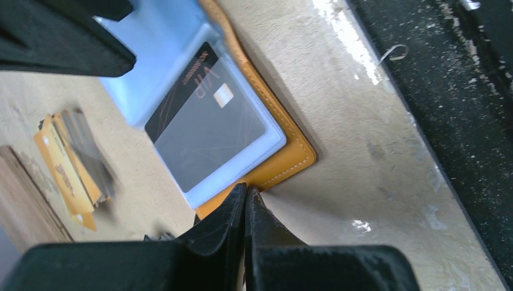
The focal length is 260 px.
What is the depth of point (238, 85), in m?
0.126
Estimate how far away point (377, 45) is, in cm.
11.7
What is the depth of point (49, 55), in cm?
9.9
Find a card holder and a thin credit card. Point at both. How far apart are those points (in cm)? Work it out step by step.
Card holder: pixel (293, 159), depth ~ 12.9 cm
Thin credit card: pixel (204, 124), depth ~ 14.3 cm
Offset in the image plane ~ 5.1 cm
Depth offset = 14.3 - 12.9 = 1.4 cm
Straight-line distance = sqrt(offset in the image plane**2 + depth offset**2) = sqrt(5.1**2 + 1.4**2) = 5.3 cm
